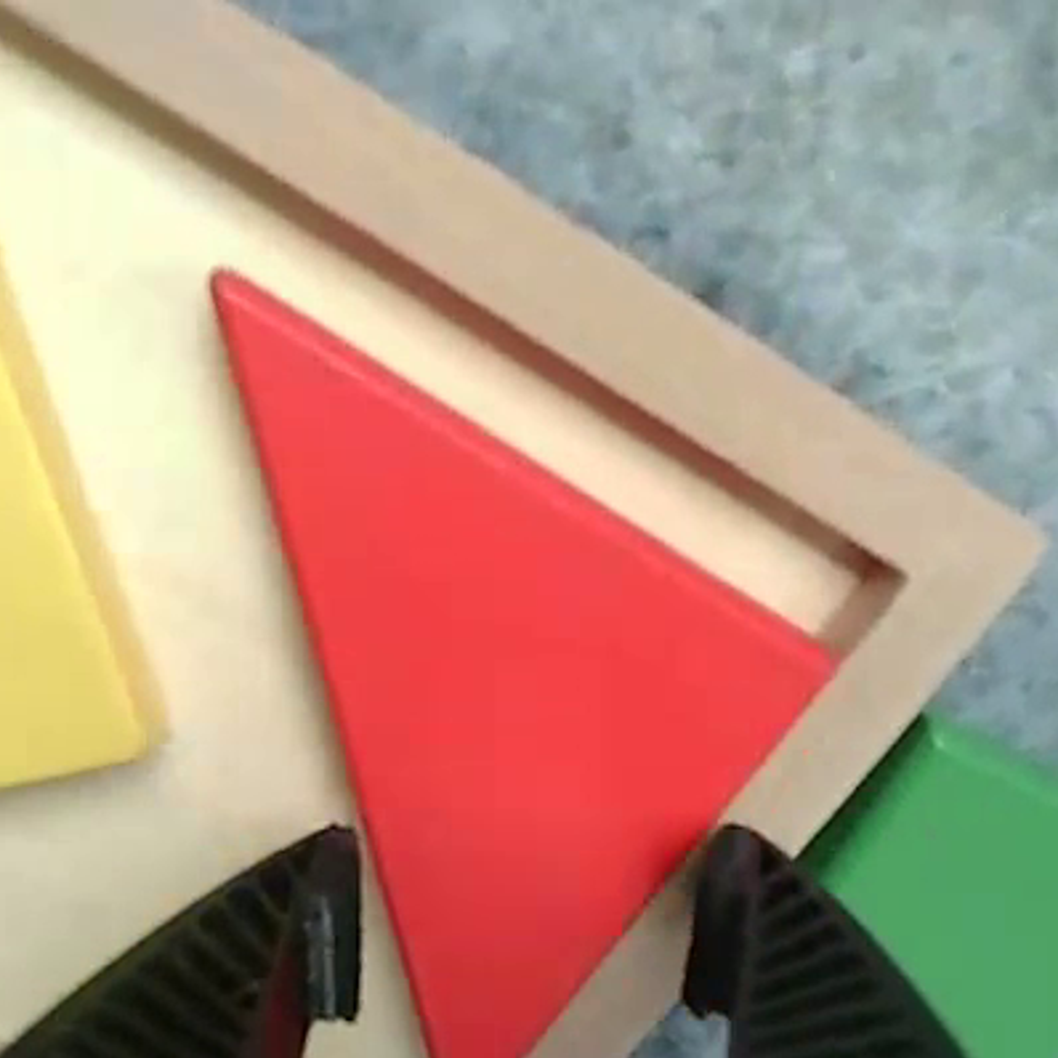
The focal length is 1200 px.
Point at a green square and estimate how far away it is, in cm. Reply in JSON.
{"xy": [1014, 889], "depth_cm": 12.1}
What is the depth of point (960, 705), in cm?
12.5
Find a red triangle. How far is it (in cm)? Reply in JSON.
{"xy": [559, 697], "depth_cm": 11.6}
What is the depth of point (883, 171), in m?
0.107
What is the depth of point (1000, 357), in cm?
11.3
